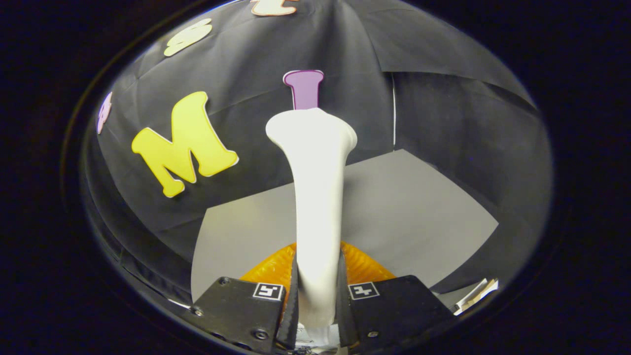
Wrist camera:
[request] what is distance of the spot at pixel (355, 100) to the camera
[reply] Approximately 47.7 cm
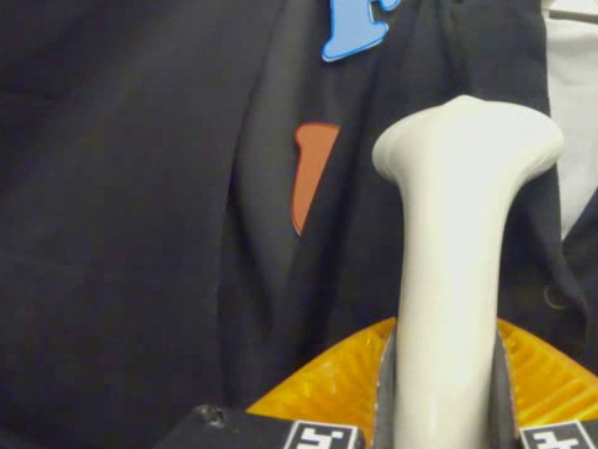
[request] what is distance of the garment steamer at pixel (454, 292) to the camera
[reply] Approximately 12.0 cm
